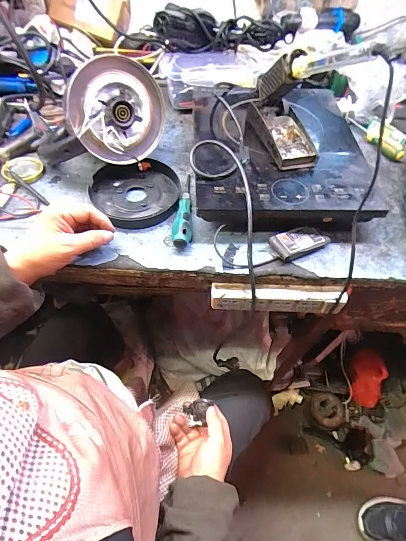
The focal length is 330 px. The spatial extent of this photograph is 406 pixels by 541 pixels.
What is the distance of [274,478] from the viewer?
106.4cm

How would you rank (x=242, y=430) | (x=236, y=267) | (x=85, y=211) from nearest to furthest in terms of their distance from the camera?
1. (x=85, y=211)
2. (x=236, y=267)
3. (x=242, y=430)

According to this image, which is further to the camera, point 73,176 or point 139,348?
point 139,348

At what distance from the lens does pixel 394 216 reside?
605 mm

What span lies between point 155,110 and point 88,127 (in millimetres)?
116

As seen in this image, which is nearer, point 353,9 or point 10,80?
point 10,80

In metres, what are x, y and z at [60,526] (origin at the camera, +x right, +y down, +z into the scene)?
(-0.095, 0.171, 0.220)

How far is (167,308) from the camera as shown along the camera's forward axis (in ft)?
3.438

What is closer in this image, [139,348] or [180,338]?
[180,338]

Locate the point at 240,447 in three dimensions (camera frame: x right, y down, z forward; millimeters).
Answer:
(75, 352, 654)

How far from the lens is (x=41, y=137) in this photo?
647mm

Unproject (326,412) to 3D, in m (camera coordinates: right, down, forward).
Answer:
(0.418, 0.481, 1.113)

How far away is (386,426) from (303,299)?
0.913 metres

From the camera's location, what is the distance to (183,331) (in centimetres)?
104.9

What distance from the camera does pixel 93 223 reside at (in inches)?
18.73

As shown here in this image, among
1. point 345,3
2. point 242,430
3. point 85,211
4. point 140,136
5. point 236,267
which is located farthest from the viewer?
point 345,3

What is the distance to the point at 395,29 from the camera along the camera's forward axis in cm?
94.4

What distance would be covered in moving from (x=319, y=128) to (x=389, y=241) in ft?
0.871

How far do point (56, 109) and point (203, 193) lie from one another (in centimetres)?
44.3

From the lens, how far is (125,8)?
74.3 centimetres

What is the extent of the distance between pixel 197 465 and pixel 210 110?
2.268 ft

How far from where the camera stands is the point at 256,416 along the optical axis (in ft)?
2.177

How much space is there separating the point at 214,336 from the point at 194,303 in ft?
0.380
